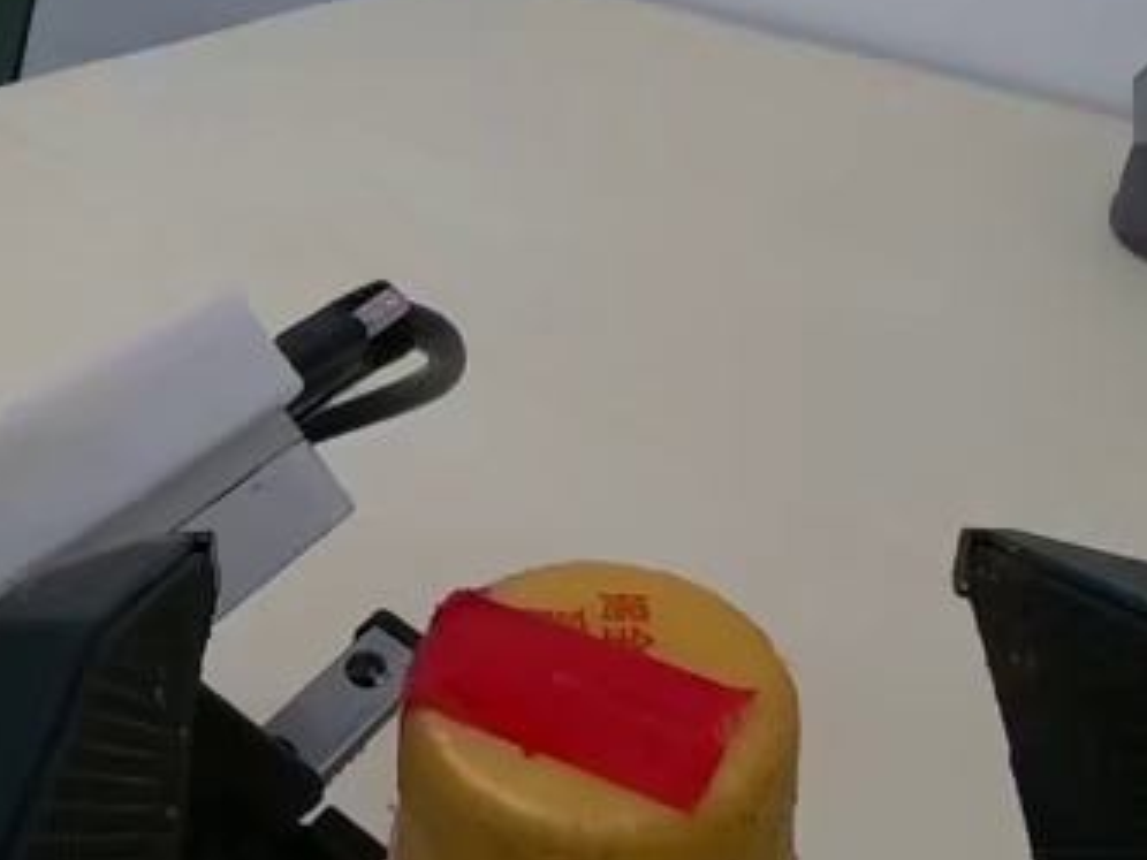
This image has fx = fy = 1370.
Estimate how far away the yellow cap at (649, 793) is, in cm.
10.1
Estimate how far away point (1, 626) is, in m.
0.078
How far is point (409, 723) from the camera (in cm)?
10.1
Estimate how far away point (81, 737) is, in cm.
7.2
